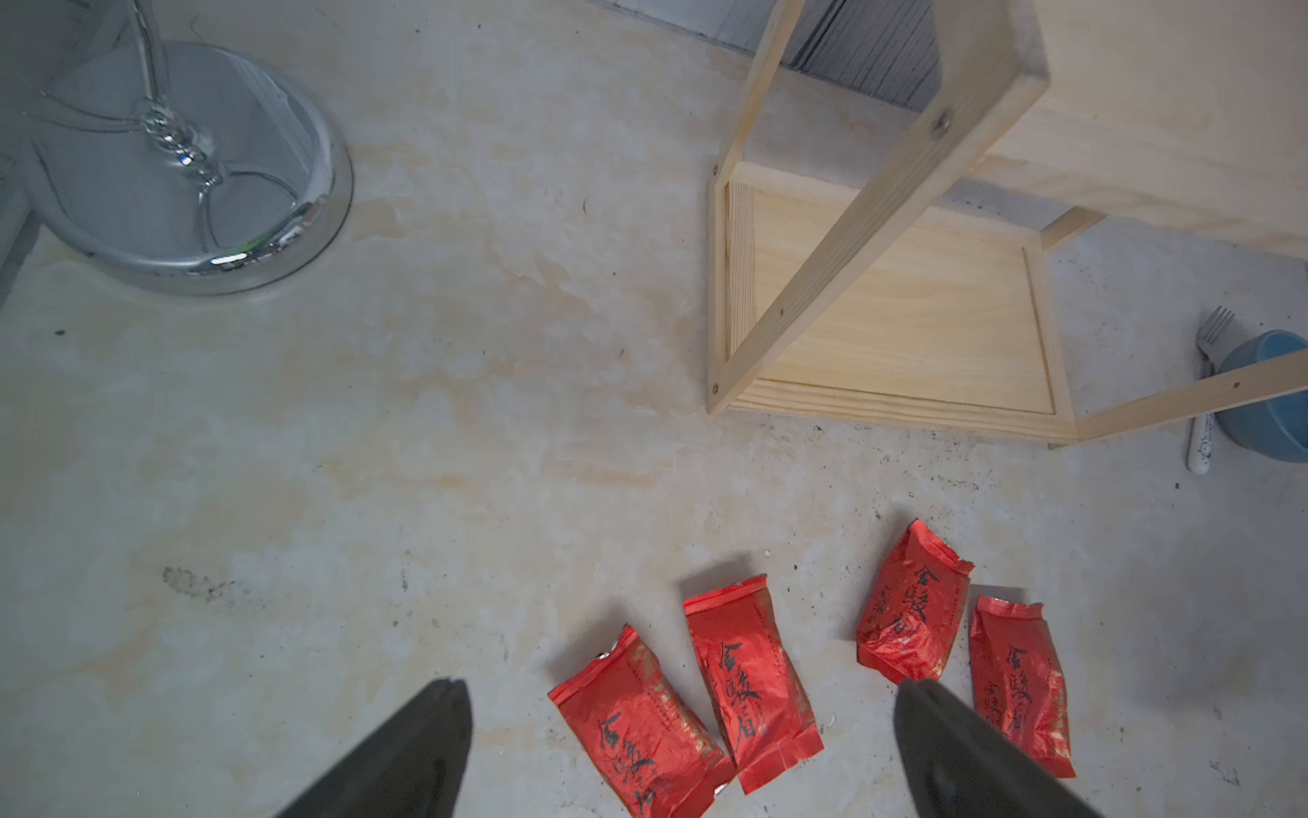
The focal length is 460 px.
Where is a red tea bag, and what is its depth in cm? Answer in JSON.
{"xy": [1019, 686], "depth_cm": 29.3}
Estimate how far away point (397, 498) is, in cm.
25.6
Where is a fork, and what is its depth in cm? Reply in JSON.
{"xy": [1210, 330], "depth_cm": 45.6}
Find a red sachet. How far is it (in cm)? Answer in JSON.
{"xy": [760, 703], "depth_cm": 25.8}
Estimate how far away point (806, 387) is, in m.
0.310
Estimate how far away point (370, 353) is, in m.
0.270
